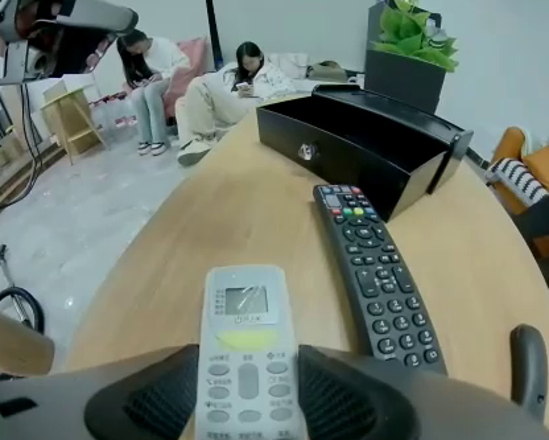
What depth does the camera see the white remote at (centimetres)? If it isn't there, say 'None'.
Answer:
8.6 centimetres
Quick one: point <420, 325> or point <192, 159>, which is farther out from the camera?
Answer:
point <192, 159>
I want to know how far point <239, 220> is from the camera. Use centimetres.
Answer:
19.2 centimetres
